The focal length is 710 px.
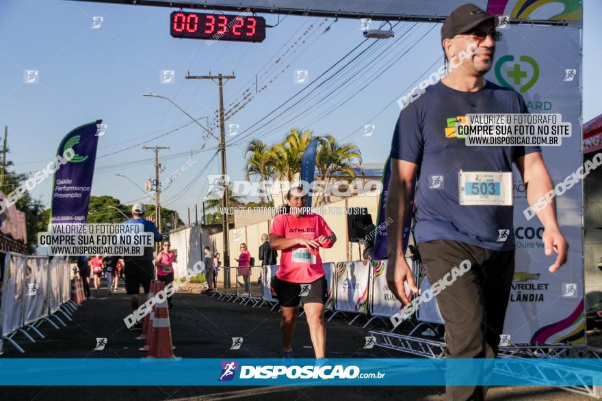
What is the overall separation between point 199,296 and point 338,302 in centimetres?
1404

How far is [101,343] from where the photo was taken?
951 cm

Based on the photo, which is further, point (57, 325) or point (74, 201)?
point (74, 201)

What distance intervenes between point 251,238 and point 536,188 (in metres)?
34.4

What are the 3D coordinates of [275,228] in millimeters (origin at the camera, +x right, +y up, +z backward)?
(-274, -300, -7547)

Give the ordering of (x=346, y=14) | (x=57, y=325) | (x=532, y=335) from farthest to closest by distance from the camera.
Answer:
(x=57, y=325), (x=346, y=14), (x=532, y=335)

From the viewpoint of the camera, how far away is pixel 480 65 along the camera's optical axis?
3.81 m

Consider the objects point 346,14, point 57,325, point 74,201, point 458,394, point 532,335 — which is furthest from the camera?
point 74,201

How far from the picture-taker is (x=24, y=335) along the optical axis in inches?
445

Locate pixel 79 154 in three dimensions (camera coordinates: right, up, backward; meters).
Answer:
(-5.38, 1.11, -17.19)

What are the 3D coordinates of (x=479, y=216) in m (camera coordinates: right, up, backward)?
(0.93, -0.09, -3.67)

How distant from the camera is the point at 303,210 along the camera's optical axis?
7.52 metres

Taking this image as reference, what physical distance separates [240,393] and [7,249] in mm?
14149

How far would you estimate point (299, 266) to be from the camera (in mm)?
7270

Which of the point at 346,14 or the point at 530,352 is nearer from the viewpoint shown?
the point at 530,352

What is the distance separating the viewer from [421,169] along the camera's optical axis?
3812 mm

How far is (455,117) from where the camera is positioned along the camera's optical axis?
12.4ft

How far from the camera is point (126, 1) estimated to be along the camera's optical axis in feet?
35.5

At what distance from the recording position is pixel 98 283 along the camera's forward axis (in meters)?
32.9

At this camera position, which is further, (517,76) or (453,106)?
(517,76)

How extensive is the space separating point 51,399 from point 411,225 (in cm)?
699

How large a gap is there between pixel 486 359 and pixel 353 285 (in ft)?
33.6

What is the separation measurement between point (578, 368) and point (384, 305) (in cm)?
611
